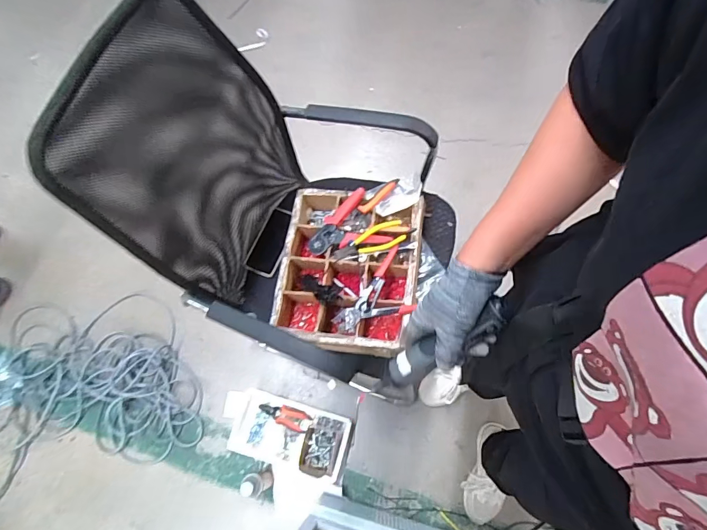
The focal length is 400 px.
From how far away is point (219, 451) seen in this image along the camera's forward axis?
3.897 ft

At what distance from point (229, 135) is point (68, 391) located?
3.240 ft

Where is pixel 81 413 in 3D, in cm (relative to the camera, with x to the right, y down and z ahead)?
(-82.0, 44.7, 122.0)

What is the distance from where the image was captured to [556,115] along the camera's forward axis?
344 millimetres

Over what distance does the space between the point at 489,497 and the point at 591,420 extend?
957 millimetres

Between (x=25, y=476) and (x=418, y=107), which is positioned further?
(x=418, y=107)

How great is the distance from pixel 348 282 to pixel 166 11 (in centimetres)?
60.2

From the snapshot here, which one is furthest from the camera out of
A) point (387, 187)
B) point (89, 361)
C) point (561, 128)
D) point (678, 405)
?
point (89, 361)

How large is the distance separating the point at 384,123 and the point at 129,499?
1226 millimetres

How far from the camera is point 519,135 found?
57.84 inches

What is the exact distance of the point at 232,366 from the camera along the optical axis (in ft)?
4.170

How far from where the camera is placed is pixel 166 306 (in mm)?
1326

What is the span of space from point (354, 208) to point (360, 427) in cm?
66.8

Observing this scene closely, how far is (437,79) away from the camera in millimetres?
1702

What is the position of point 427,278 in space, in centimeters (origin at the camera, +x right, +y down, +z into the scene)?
(16.3, 3.0, 88.9)

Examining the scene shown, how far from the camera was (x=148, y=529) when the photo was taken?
3.696 feet

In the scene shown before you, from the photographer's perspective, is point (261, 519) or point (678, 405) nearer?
point (678, 405)

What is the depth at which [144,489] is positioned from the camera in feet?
3.782

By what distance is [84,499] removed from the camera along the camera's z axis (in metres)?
1.164

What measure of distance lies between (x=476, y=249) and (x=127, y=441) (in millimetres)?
1245

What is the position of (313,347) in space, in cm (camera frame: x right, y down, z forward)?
(-6.8, 13.9, 68.3)

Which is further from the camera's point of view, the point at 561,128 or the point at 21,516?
the point at 21,516

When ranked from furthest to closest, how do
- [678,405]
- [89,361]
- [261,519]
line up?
1. [89,361]
2. [261,519]
3. [678,405]
